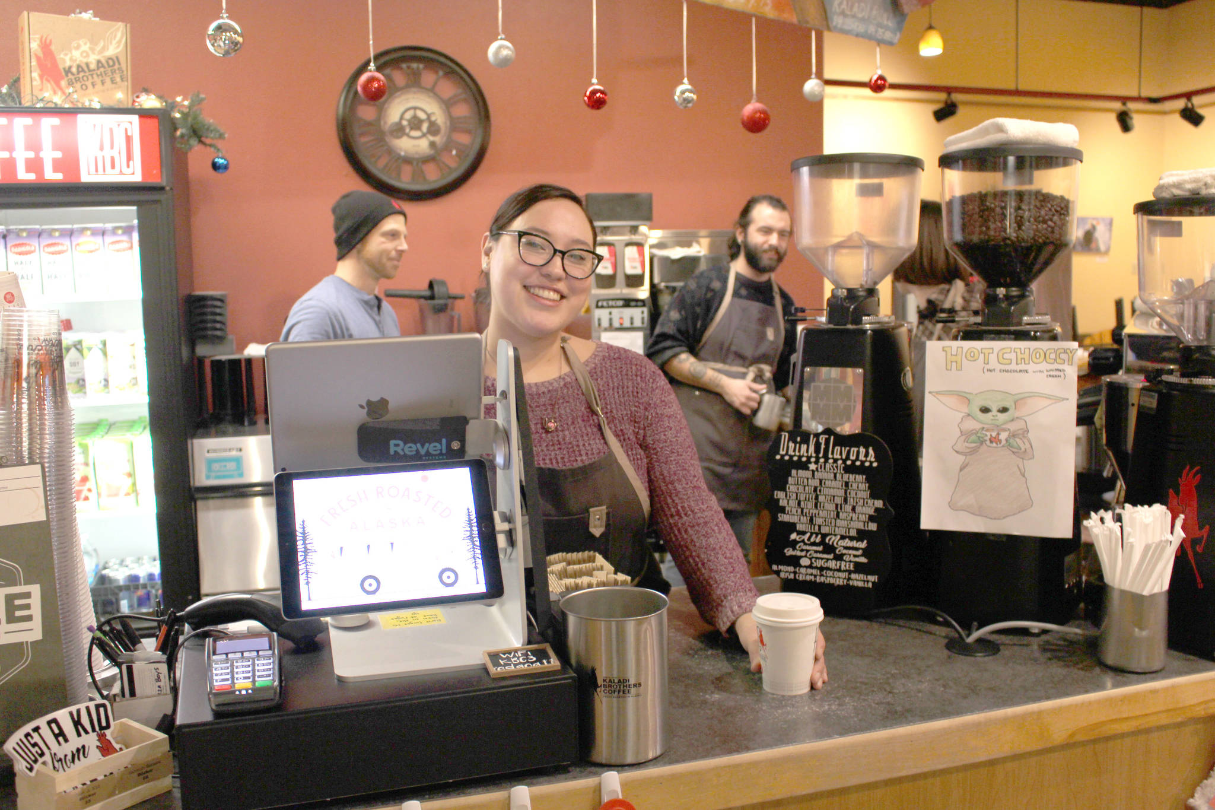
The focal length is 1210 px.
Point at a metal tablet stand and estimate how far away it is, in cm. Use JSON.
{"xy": [458, 619], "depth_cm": 133.0}
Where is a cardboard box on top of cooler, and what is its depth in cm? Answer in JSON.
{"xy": [74, 59], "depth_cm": 273.7}
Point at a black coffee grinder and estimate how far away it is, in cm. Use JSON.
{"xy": [1008, 260], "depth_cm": 153.8}
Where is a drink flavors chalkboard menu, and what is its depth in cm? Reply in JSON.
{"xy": [830, 515], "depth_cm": 157.7}
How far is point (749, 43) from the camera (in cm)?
392.0
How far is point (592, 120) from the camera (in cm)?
378.3
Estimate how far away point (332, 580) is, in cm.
124.2
